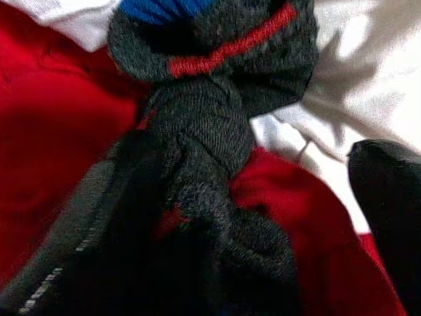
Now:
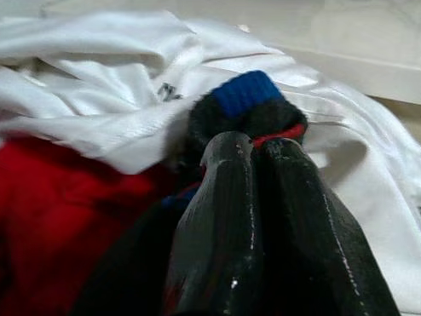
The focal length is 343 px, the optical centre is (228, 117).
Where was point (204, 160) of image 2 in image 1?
on the gripper
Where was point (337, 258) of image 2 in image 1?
on the gripper
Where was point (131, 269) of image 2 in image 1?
on the gripper
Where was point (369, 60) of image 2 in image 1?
out of view
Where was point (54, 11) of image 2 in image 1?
out of view
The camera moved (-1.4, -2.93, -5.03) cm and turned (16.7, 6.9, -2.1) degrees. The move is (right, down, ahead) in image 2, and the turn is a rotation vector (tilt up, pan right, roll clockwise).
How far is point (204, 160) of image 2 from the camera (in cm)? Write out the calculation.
Match in image 1: it moves with the camera, so can't triangulate
Depth ~ 9.0 cm
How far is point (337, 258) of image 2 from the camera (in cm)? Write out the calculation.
Match in image 1: it moves with the camera, so can't triangulate
Depth ~ 5.6 cm
